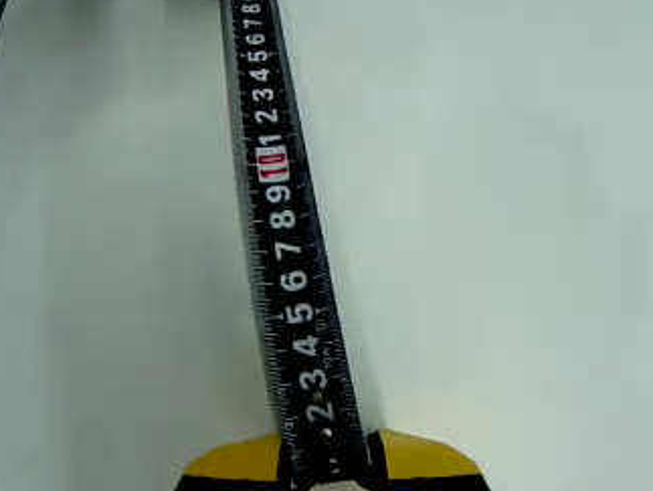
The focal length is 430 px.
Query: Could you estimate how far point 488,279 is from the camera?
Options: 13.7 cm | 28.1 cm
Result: 13.7 cm
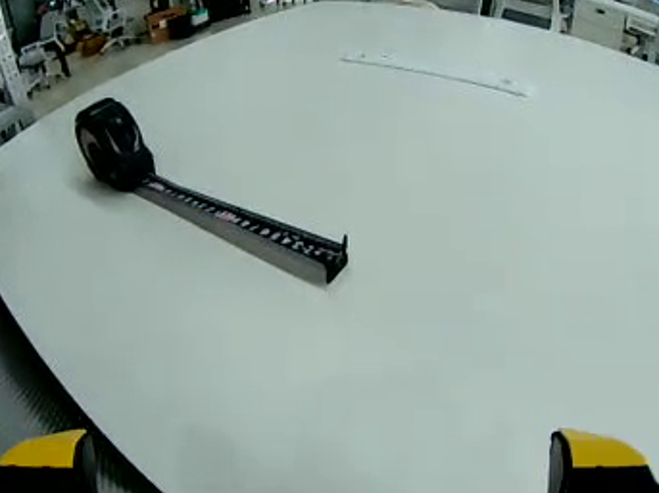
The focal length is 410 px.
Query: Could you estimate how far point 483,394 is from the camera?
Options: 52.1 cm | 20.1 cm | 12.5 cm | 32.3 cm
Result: 20.1 cm
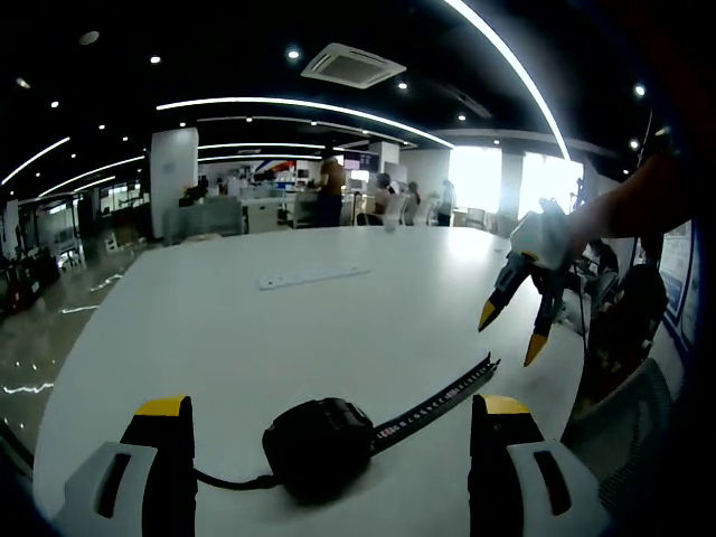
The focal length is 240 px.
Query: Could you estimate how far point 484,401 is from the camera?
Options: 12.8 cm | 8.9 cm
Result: 8.9 cm
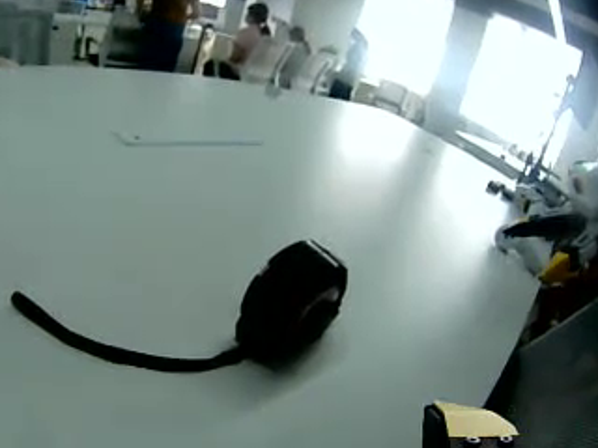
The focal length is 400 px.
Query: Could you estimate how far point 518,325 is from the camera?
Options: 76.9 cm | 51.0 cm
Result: 51.0 cm
